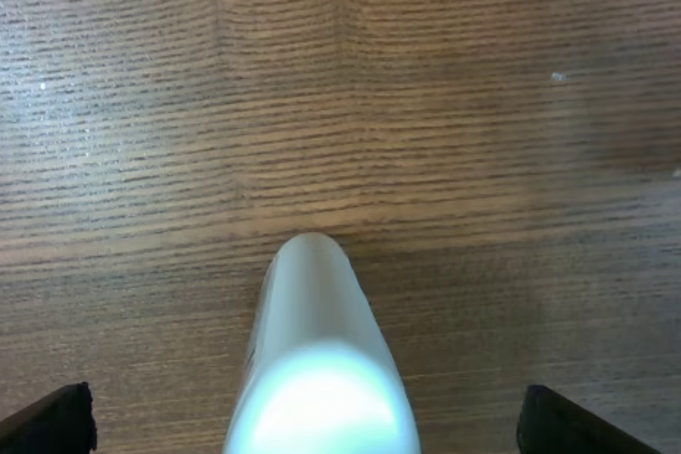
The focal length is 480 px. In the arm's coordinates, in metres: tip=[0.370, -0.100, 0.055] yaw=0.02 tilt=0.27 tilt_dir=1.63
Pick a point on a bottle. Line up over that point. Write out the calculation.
Bottle: pixel (316, 372)
Going straight down, the gripper lands at: (307, 306)
Gap right in the picture ≈ 0.002 m
Gap up in the picture ≈ 0.021 m, after correcting for the viewing angle (in raw pixels, the point is below the landing spot)
Picture right, in the arm's axes = (cos(yaw), sin(yaw)) = (cos(0.02), sin(0.02)) = (1.000, 0.020)
Picture up, in the arm's axes = (-sin(yaw), cos(yaw)) = (-0.020, 1.000)
Move = gap right × picture right + gap up × picture up = 0.002 × (1.000, 0.020) + 0.021 × (-0.020, 1.000) = (0.002, 0.021) m
Target = tip + move = (0.370, -0.100) + (0.002, 0.021) = (0.372, -0.079) m
Distance to move = √(0.002² + 0.021²) = 0.021 m
Lined up to begin with (within 0.02 m)? 0.021 ≥ 0.02, so no
